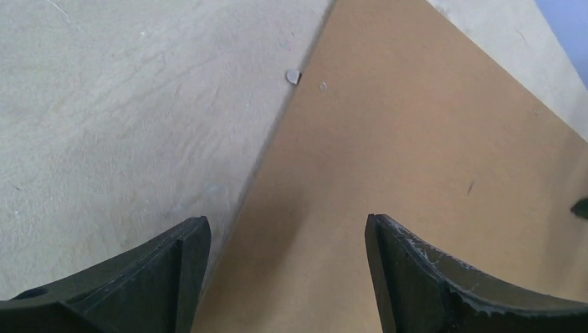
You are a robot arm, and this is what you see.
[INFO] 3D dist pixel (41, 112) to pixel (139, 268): 9 centimetres.
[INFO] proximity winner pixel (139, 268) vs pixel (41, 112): Pixel (139, 268).
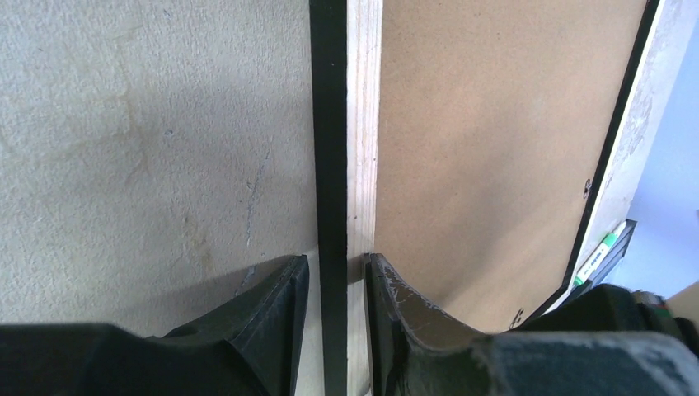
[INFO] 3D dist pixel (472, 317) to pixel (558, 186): 14 centimetres.
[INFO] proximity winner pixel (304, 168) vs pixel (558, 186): Pixel (304, 168).
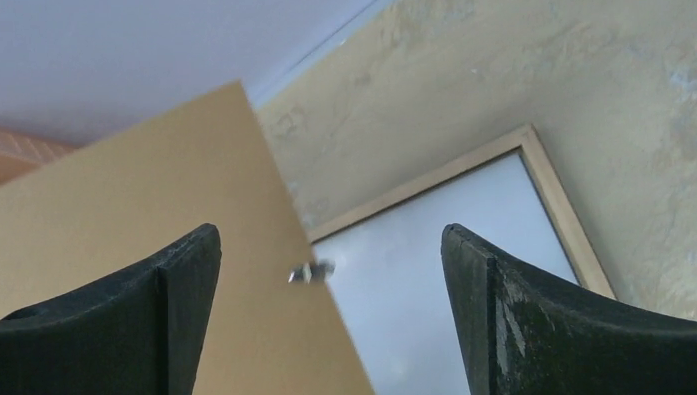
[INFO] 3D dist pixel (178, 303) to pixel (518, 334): 8 centimetres.
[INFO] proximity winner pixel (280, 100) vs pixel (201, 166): Pixel (201, 166).
